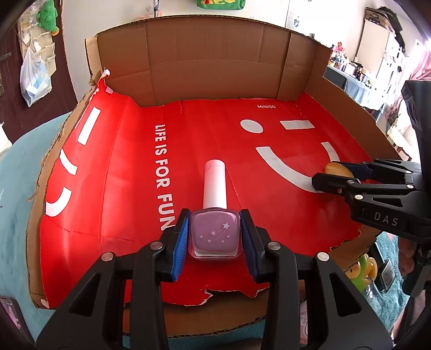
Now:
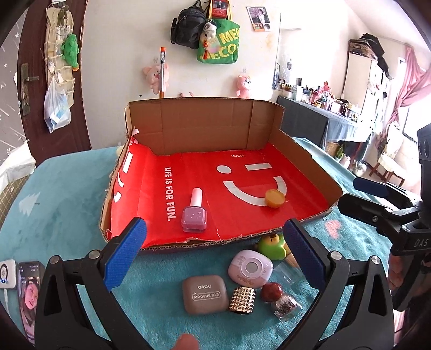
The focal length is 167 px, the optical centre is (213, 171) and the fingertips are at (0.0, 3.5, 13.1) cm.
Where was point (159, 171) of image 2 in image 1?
[145, 133]
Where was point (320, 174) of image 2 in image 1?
[379, 143]
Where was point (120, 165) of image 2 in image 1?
[69, 133]
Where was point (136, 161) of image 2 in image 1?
[104, 120]
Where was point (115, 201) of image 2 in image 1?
[56, 212]
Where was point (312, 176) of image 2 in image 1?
[368, 144]
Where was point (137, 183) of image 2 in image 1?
[103, 161]
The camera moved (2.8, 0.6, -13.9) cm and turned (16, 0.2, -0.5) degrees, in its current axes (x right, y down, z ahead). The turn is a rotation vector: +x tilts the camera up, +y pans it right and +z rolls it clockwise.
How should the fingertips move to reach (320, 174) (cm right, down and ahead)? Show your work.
Match in image 1: (379, 143)
Lens distortion: too large to triangulate
Depth by eye ≈ 27.3 cm
Right of the camera ≈ 20.4 cm
Down from the camera ≈ 0.5 cm
Offset = (right, down, depth) - fingertips = (20.4, 0.5, 27.3) - (0.0, 3.5, 13.1) = (20.4, -3.0, 14.2) cm
Between the fingers? no
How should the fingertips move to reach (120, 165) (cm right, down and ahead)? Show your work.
Match in image 1: (69, 133)
Lens distortion: too large to triangulate
Depth by eye ≈ 24.8 cm
Right of the camera ≈ -15.6 cm
Down from the camera ≈ -1.1 cm
Offset = (right, down, depth) - fingertips = (-15.6, -1.1, 24.8) - (0.0, 3.5, 13.1) = (-15.6, -4.6, 11.7) cm
Between the fingers? no
